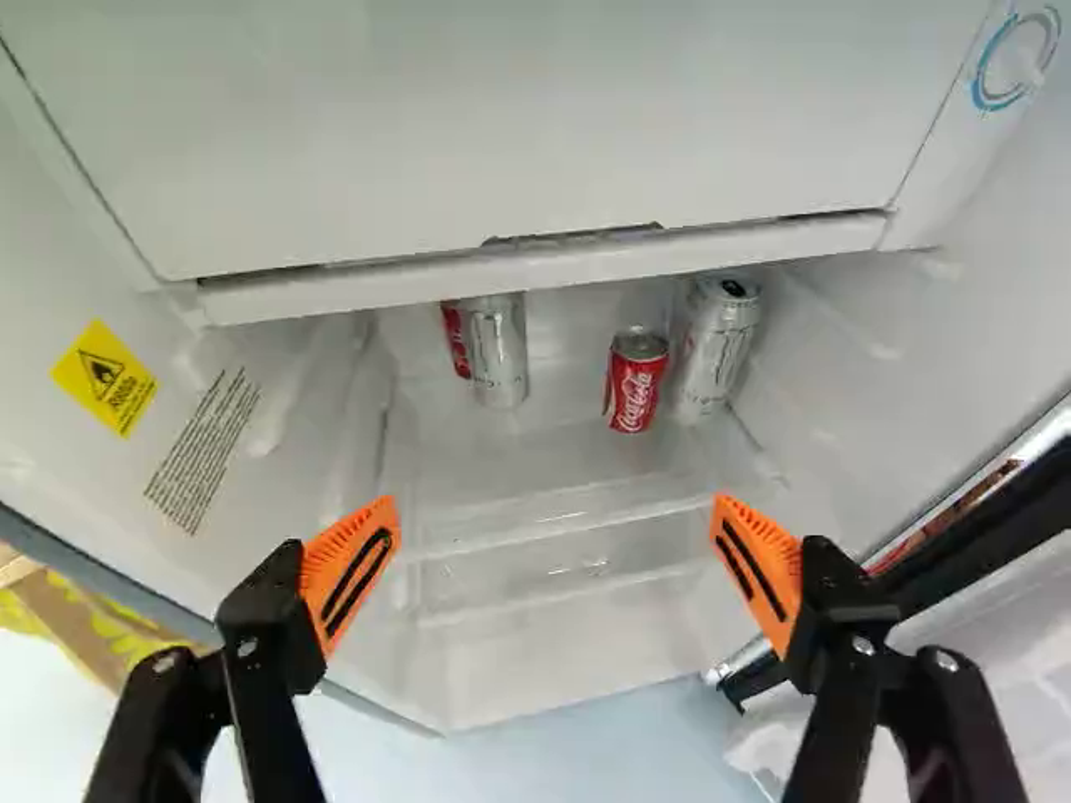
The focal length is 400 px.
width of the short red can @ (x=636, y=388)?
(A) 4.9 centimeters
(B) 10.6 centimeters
(A)
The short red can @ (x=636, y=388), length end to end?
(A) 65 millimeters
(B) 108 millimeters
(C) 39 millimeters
(B)
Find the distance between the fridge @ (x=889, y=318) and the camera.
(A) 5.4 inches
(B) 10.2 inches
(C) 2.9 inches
(B)
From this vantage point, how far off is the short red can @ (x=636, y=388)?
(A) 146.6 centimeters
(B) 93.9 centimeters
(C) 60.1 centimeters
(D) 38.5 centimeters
(D)
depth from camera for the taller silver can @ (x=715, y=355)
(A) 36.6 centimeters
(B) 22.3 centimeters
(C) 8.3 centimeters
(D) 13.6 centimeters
(A)
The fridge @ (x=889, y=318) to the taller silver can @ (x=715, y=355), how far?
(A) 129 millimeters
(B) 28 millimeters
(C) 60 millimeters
(A)
